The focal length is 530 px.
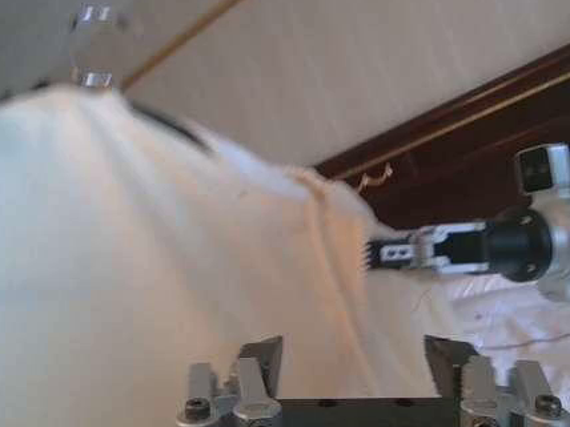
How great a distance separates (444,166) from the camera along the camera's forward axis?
189.4cm

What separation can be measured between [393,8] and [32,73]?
2147 millimetres

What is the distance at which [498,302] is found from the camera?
45.36 inches

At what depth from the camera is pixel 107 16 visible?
2699 millimetres

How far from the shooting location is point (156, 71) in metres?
2.605

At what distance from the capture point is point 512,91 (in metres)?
1.707

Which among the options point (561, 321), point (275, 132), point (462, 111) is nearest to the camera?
point (561, 321)

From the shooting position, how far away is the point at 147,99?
8.812 ft

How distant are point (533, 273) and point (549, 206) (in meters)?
0.064

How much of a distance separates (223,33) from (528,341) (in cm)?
188.9

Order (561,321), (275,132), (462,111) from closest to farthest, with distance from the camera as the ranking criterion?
1. (561,321)
2. (462,111)
3. (275,132)

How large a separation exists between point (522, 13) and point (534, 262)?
5.140 feet

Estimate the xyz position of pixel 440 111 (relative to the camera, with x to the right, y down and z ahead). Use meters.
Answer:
(0.553, -0.365, 1.845)

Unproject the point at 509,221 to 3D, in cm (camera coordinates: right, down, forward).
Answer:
(19.4, 0.7, 43.9)

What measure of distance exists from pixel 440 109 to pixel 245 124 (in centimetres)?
90.4

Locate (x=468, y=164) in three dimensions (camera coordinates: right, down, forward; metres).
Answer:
(0.658, -0.177, 1.846)

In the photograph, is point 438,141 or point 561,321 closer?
point 561,321

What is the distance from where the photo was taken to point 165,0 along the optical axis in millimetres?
2487

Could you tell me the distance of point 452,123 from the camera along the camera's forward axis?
1834 millimetres

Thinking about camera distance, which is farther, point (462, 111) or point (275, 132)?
point (275, 132)

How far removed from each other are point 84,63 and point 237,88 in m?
0.999

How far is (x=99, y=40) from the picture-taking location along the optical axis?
9.077ft
